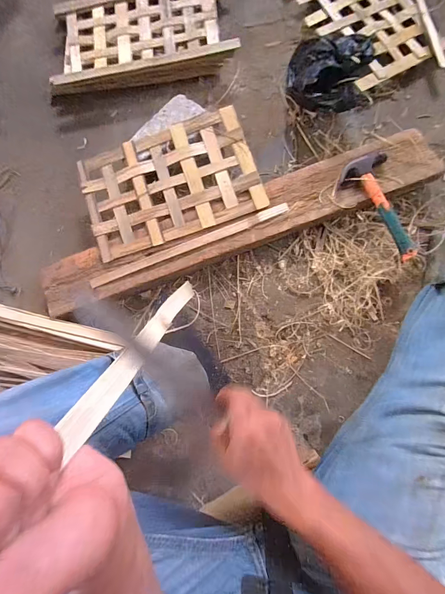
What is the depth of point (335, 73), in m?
0.58
